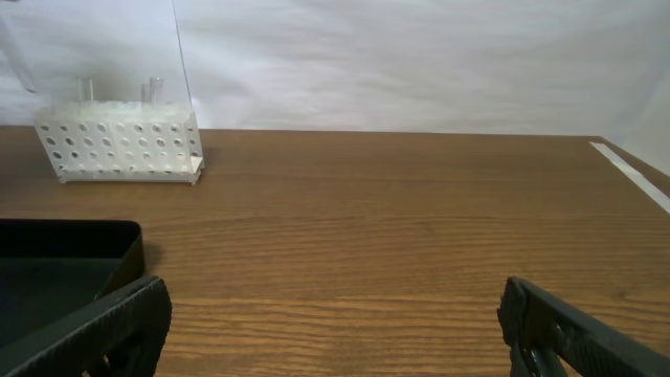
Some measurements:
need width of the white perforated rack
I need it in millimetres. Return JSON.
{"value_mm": 103}
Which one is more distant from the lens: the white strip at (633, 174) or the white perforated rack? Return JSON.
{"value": "white strip"}
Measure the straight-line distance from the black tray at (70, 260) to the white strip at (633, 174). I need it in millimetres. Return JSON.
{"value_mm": 765}
